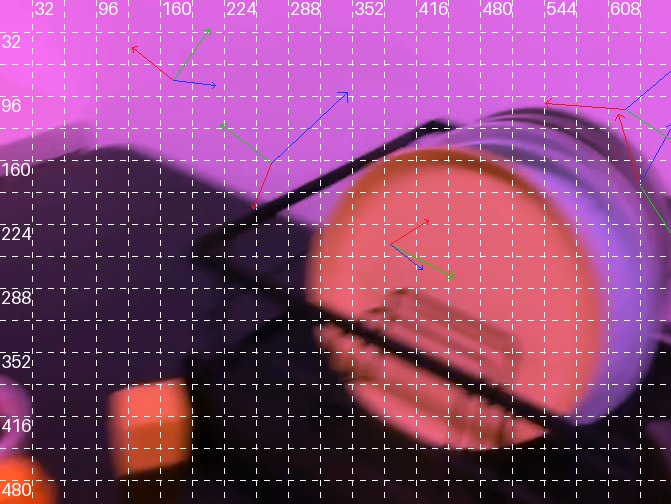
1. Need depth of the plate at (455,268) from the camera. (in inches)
21.8 inches.
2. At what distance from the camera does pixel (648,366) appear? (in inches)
25.3 inches.
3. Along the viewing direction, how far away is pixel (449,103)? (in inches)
28.1 inches.
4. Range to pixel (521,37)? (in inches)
26.0 inches.
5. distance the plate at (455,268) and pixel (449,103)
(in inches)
8.0 inches.
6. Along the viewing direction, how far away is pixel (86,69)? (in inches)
35.5 inches.
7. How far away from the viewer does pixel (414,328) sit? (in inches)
22.7 inches.
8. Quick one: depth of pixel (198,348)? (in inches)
24.0 inches.
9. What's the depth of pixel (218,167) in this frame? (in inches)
33.9 inches.
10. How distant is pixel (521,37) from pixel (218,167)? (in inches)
12.7 inches.
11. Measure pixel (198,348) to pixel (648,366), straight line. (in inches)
12.1 inches.
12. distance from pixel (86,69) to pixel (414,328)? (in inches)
19.2 inches.
